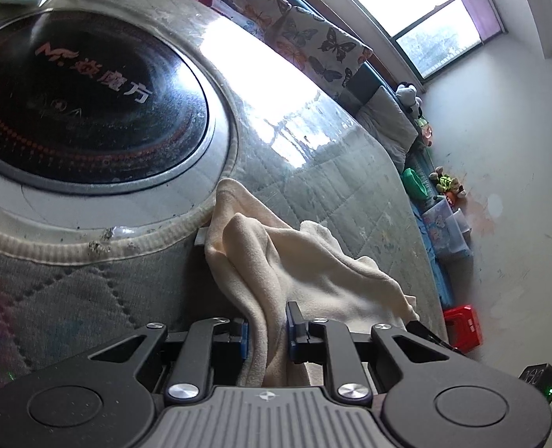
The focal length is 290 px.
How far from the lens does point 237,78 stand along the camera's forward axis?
1.049 feet

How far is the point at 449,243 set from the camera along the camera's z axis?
1.786 meters

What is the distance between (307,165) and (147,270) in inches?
9.09

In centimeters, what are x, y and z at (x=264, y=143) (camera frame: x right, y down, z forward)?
(-1.1, -8.1, 28.4)

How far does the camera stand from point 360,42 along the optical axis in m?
1.580

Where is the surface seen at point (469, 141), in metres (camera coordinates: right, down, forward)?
(1.735, -0.762, 2.109)

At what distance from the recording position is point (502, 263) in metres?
1.612

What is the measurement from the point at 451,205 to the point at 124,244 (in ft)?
7.730

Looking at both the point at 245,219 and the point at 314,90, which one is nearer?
the point at 245,219

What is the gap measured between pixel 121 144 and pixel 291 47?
170.7 cm

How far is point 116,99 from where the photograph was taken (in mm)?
182

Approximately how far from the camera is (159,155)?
18.8 centimetres

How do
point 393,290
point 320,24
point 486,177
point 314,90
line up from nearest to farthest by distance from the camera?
1. point 393,290
2. point 314,90
3. point 320,24
4. point 486,177

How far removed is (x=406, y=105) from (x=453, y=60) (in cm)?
122.4

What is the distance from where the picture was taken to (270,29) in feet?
4.739

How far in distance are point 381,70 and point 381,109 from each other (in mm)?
635

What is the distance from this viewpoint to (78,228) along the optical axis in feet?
0.413

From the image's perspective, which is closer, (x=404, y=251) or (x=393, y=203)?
(x=404, y=251)

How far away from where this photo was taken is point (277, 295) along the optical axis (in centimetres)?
14.4

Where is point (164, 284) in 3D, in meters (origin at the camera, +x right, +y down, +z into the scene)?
(-0.059, 0.032, 0.145)

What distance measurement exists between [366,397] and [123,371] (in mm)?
61

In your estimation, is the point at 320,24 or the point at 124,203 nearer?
the point at 124,203

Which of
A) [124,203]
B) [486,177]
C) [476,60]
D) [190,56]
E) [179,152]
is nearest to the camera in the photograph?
[124,203]
